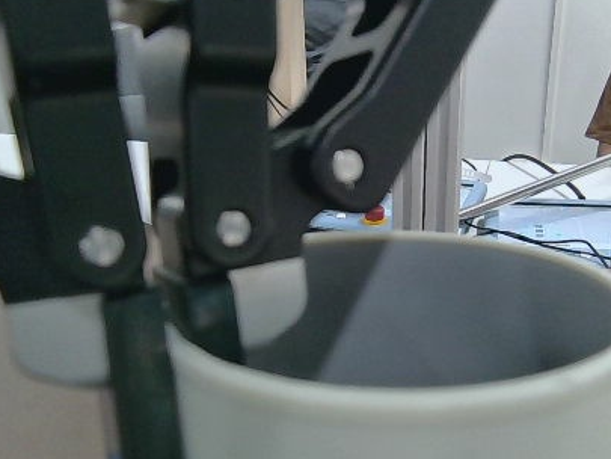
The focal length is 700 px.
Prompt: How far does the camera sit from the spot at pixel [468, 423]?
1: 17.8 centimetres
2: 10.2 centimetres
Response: 2

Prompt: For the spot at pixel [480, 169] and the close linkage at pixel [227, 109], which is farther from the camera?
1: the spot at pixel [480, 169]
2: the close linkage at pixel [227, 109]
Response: 1

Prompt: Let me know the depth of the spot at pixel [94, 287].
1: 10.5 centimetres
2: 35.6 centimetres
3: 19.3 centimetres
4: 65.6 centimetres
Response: 1

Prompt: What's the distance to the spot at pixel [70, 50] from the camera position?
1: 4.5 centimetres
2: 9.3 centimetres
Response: 2

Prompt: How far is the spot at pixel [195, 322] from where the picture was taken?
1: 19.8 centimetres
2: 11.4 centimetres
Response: 2

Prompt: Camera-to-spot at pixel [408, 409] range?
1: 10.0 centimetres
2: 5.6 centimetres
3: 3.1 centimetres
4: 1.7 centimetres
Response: 1

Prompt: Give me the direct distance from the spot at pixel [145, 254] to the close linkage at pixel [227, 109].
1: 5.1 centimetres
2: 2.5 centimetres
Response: 2

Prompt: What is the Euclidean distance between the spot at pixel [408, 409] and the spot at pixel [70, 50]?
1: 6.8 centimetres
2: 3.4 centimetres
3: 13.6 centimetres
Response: 1

